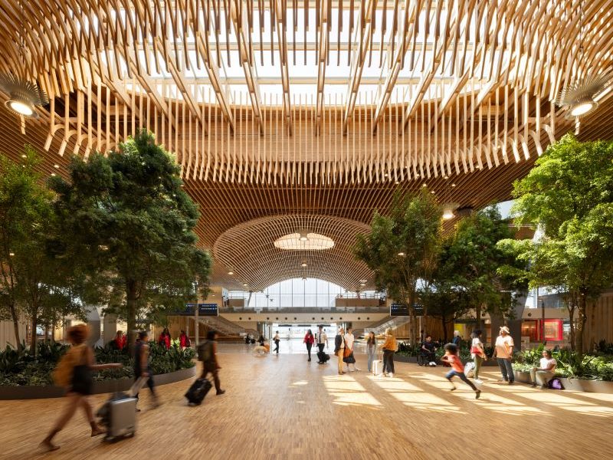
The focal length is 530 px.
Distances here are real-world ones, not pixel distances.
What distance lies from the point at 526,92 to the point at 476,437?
7616 mm

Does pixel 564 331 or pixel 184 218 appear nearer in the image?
pixel 184 218

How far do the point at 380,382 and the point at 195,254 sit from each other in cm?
563

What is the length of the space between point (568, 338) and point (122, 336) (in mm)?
21297

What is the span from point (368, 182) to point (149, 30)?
12694 mm

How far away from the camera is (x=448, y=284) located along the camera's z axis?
20391 millimetres

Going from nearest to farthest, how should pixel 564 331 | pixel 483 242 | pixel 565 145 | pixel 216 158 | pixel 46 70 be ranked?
pixel 46 70, pixel 565 145, pixel 216 158, pixel 483 242, pixel 564 331

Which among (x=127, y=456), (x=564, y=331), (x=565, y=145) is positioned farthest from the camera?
(x=564, y=331)

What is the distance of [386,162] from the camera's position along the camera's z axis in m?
15.5

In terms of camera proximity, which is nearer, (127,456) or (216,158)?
(127,456)

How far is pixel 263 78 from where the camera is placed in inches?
599

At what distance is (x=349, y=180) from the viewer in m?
20.2

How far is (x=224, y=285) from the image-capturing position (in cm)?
6316

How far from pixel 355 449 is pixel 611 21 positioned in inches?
303

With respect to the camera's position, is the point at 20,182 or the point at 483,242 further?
the point at 483,242

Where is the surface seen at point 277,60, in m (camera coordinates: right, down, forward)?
(-0.79, -4.66, 14.55)

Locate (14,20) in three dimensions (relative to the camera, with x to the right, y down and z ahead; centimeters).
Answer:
(-448, -322, 811)

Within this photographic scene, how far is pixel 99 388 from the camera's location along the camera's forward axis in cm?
1055

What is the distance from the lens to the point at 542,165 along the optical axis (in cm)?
1227

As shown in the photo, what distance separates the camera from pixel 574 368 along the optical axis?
1130 cm

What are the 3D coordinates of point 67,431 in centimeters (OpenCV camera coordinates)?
(-307, 258, 677)

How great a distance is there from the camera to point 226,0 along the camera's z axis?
841cm

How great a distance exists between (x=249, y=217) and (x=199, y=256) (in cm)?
1475
